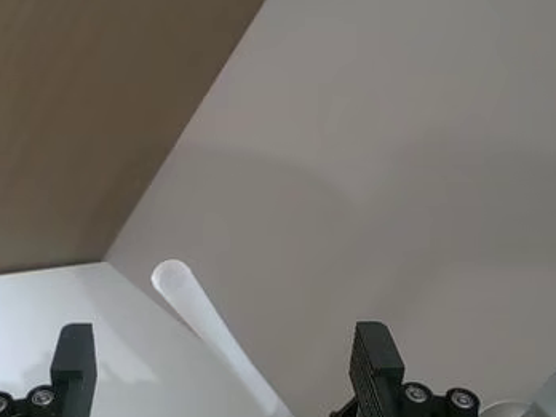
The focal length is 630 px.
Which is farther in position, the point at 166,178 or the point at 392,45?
the point at 166,178

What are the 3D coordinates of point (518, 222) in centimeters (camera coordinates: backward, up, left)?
(-72.0, -1.6, -25.9)

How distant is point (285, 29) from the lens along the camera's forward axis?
77.3 cm

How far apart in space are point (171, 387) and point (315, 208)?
0.925 ft

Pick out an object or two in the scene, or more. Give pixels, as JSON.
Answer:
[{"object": "straw", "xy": [227, 345]}]

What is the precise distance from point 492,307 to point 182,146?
423 mm

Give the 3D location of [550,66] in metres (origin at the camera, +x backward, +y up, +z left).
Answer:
(-0.690, 0.148, -0.280)

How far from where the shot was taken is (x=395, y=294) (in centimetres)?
76.9

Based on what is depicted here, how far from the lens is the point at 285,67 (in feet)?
2.554

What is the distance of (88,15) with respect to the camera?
0.509m

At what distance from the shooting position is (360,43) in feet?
2.450

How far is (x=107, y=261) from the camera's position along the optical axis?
86.8 cm

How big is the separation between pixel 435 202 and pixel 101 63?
0.405 meters

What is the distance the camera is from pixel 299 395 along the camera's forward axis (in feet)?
2.661

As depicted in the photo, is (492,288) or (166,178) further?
(166,178)

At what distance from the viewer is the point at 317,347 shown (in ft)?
2.627

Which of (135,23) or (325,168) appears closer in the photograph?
(135,23)

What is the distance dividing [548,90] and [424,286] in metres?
0.252
